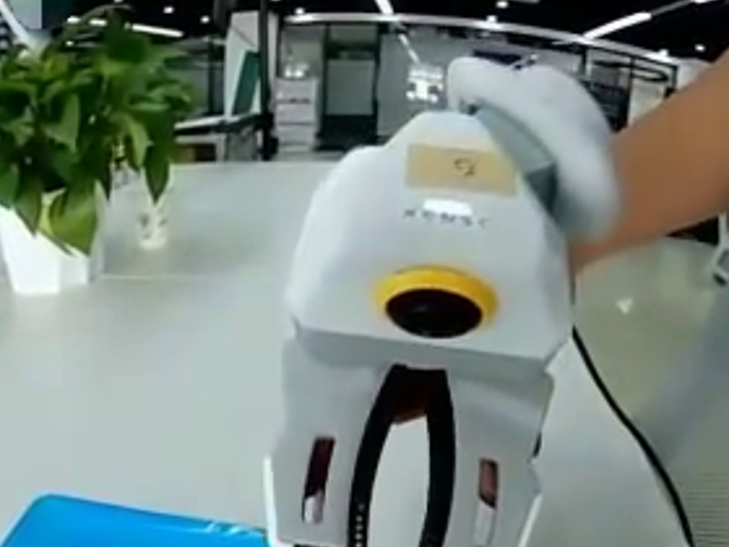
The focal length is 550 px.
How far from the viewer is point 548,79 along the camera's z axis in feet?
0.44

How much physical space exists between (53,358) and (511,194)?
461 mm

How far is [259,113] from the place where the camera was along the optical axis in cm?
194.0

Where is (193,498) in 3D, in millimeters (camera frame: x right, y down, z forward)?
(-98, 124, 281)

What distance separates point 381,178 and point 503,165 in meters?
0.03

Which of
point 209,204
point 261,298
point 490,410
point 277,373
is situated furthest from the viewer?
point 209,204

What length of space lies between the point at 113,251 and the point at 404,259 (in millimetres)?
752

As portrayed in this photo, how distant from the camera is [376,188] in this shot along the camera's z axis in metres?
0.12

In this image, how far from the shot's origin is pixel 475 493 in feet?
0.49

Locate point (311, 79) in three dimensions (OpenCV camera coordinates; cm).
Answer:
(-61.1, -228.2, 612.2)

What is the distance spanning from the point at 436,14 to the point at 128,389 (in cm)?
647.3

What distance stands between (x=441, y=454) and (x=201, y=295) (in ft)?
1.57

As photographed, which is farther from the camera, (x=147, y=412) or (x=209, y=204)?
(x=209, y=204)

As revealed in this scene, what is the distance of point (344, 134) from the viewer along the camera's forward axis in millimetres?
6191

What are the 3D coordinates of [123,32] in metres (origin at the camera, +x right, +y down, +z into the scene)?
(-0.280, -0.300, 0.569)

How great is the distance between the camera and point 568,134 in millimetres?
129

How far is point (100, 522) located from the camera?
0.20m

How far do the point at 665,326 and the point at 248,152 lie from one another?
230.2cm

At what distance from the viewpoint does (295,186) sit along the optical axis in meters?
1.29

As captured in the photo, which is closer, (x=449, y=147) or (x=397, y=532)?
(x=449, y=147)

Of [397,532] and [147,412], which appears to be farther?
[147,412]

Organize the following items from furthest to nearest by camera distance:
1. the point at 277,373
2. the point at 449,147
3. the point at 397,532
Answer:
the point at 277,373, the point at 397,532, the point at 449,147

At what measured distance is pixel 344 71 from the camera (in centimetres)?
609.5
